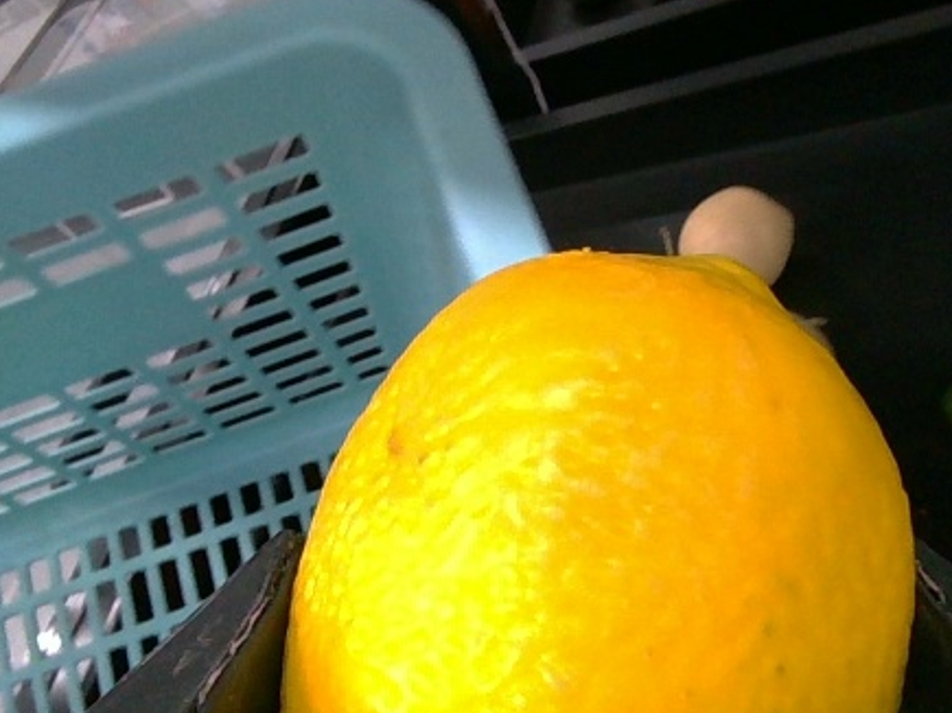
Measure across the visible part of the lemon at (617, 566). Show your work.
Real size ≈ 5.5 cm
Opposite edges: (300, 566), (915, 566)
Size in the image = 915 - 300 = 615 px
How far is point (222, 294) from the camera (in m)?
0.263
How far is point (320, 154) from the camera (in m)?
0.231
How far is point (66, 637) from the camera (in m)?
0.335
